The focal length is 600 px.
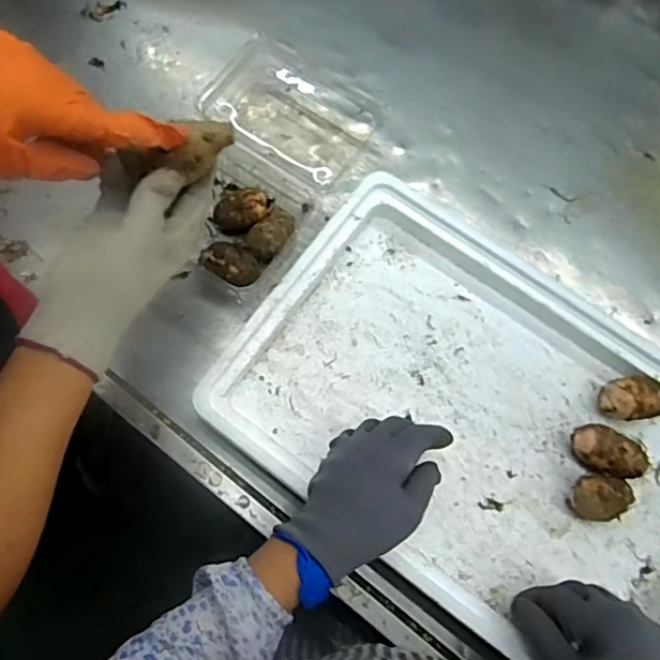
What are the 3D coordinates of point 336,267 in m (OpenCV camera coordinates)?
(0.004, -0.062, 0.622)

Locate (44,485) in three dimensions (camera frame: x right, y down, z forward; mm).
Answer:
(-182, 100, 359)

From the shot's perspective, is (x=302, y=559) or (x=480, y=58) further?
(x=480, y=58)

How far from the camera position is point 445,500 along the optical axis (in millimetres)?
564

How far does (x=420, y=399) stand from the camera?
59.0 centimetres

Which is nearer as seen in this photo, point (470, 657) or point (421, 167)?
point (470, 657)

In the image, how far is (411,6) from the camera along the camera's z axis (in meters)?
0.768

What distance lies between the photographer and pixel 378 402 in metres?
0.583

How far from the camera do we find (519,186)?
707 millimetres

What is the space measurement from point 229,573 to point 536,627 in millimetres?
243

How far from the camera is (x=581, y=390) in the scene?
61.4cm

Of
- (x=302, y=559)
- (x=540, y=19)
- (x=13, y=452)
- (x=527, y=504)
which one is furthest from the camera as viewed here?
(x=540, y=19)

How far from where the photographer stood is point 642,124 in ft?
2.441

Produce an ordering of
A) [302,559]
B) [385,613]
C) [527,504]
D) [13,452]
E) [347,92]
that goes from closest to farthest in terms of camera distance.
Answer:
[13,452]
[302,559]
[385,613]
[527,504]
[347,92]

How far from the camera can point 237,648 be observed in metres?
0.370

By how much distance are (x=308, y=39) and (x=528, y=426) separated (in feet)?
1.633

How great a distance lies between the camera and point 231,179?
65.5 cm

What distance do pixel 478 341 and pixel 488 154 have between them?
23.0 cm

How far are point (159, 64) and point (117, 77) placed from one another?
51mm

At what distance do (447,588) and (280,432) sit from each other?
0.634 ft

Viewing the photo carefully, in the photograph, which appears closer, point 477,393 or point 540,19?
point 477,393

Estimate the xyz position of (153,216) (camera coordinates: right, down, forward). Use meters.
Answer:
(-0.126, -0.080, 0.418)

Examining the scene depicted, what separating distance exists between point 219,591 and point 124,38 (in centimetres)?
62.1
